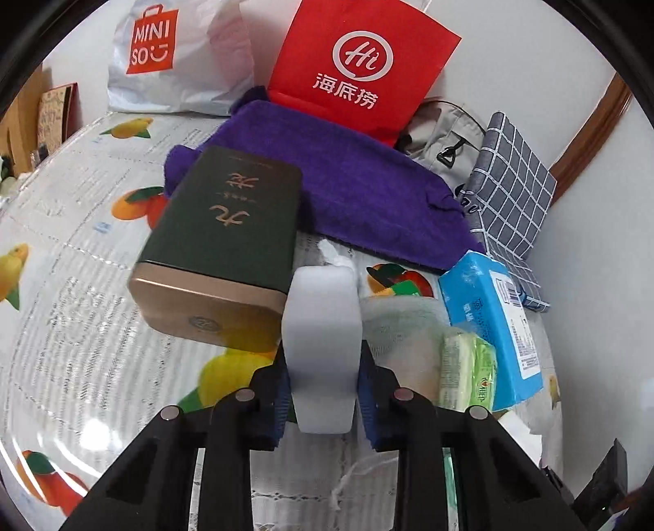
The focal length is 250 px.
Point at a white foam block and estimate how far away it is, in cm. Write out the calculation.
Position in the image: (321, 321)
Edge pixels: (284, 349), (360, 349)
Size in pixels = 360 − 284 = 76 px
Physical size ≈ 2.9 cm
Distance = focal length × physical size / size in pixels = 250 × 2.9 / 76 = 9.5 cm
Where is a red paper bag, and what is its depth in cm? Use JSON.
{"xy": [357, 70], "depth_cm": 25.9}
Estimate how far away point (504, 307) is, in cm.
19.5
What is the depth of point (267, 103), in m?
0.283
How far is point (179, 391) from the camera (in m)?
0.119
